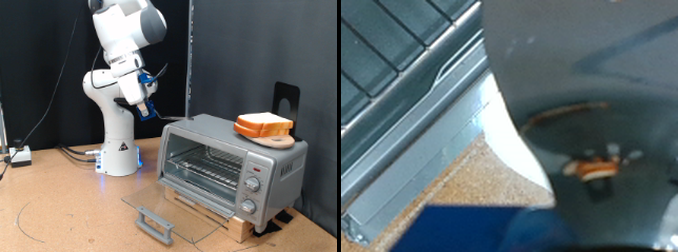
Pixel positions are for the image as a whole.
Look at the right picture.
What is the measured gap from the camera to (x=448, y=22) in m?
0.28

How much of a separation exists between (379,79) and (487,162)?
0.14 metres

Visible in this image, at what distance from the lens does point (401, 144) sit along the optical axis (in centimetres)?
31.9

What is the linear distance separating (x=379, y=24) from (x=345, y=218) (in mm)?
112

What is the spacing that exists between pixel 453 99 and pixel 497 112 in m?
0.03

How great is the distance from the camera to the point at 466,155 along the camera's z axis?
0.40 metres

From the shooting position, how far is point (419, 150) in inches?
12.81

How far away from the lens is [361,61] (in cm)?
27.5

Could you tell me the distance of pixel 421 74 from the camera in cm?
31.0

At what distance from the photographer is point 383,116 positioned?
31.2 cm

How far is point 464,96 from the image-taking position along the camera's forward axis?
0.33 metres

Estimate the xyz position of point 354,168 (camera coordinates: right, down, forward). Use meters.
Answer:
(-0.083, 0.023, 0.309)

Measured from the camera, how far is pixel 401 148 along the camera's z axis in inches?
12.62

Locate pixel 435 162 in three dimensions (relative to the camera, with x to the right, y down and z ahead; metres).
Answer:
(-0.043, 0.022, 0.328)

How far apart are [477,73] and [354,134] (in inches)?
3.00

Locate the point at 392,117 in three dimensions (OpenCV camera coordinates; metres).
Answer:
(-0.064, -0.004, 0.312)
